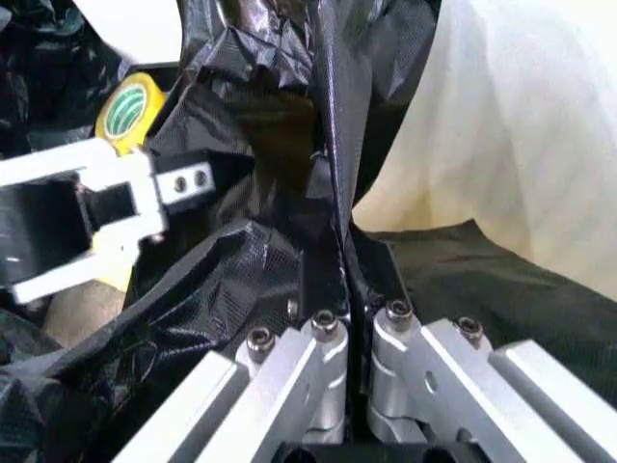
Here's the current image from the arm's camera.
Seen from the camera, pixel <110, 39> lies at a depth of 24.3 inches.
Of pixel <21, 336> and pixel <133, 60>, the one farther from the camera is pixel <133, 60>.
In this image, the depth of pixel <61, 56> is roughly 23.1 inches.
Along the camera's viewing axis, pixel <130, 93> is 21.5 inches out.
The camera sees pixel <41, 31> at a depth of 22.2 inches.
